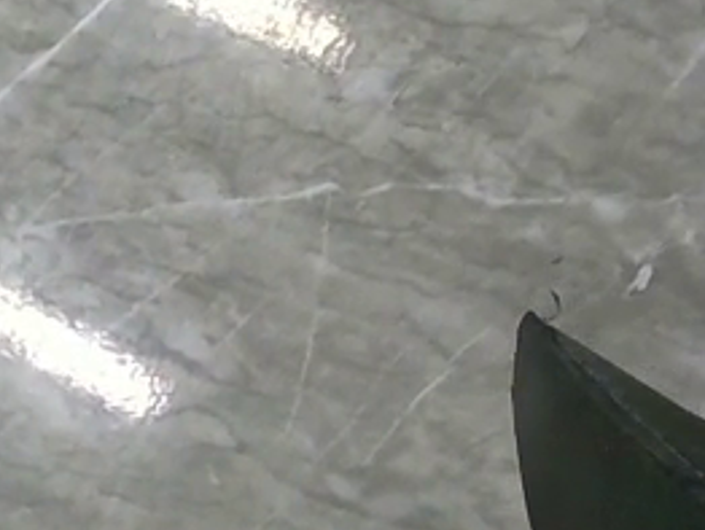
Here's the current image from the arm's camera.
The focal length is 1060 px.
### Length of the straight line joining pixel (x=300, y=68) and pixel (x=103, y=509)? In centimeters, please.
Roughly 13.6 centimeters in a straight line.

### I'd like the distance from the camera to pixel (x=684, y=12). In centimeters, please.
Roughly 27.6 centimeters from the viewpoint.

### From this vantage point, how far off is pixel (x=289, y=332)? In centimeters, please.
Roughly 29.2 centimeters from the viewpoint.

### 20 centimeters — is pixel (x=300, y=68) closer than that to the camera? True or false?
false

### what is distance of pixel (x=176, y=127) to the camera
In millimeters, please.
About 295 millimeters.

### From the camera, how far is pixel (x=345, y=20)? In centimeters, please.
Pixel (x=345, y=20) sits about 28.8 centimeters away.

